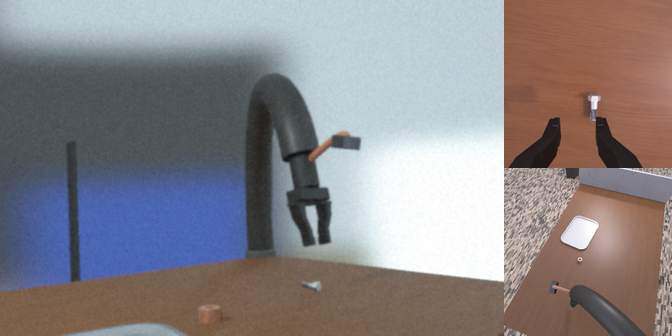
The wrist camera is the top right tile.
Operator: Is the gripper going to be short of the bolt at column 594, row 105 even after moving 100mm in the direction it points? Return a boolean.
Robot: false
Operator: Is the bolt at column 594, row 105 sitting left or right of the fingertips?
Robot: right
